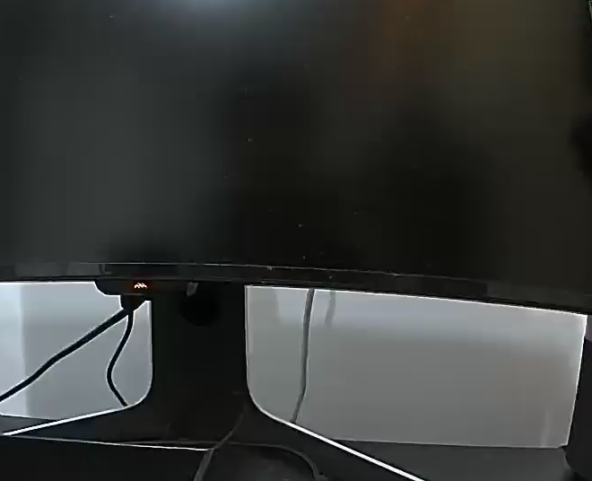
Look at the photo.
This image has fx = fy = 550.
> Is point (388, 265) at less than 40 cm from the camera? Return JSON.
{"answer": true}
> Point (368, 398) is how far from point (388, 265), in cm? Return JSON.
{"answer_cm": 36.6}
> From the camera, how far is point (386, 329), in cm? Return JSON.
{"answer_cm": 65.4}
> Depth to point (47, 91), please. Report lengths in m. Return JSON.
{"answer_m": 0.344}
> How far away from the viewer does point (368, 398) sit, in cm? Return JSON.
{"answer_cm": 65.2}
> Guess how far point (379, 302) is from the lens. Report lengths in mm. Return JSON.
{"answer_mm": 655}
